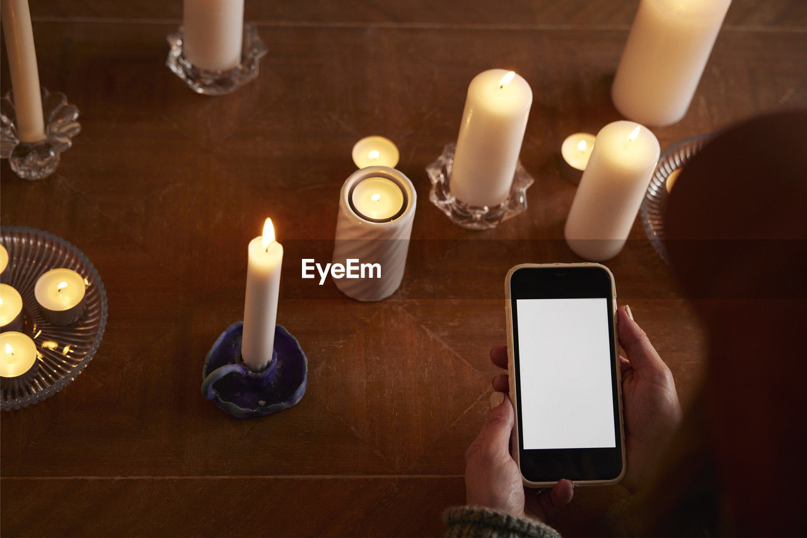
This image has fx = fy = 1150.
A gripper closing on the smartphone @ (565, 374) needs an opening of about 0.073 meters.
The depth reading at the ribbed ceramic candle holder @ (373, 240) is 0.779 meters.
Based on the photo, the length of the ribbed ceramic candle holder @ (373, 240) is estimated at 0.093 meters.
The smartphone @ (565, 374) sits 0.777 meters from the camera.
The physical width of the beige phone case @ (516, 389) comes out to 0.073 meters.
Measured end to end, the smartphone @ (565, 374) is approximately 0.149 meters.
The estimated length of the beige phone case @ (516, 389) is 0.147 meters.
